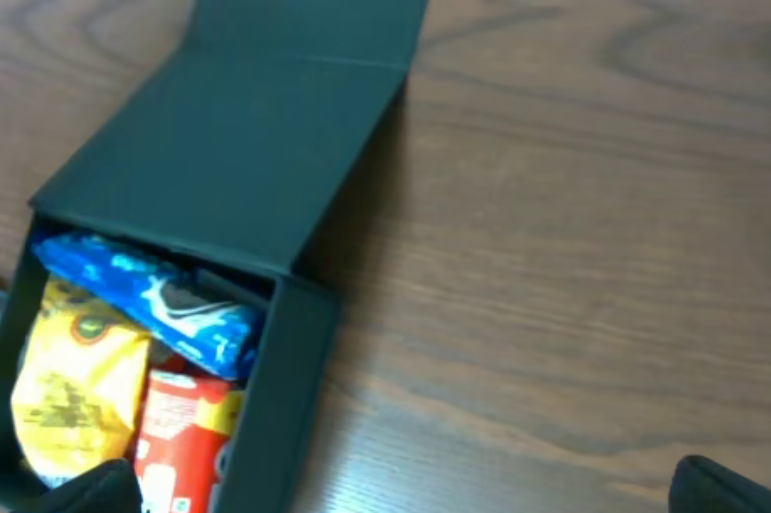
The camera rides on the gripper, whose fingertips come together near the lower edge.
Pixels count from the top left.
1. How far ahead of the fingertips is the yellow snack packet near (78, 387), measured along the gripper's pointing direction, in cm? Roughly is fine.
21cm in the pointing direction.
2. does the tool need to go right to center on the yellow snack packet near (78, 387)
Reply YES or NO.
NO.
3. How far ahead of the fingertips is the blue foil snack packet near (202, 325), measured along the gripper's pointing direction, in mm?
It's 195mm.
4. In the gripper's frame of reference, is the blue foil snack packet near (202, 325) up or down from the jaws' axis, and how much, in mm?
Shift 66mm down.
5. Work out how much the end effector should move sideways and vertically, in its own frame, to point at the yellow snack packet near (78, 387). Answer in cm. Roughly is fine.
You'd move 20cm to the left and 12cm down.
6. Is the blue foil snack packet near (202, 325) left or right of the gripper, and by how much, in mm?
That's 108mm to the left.
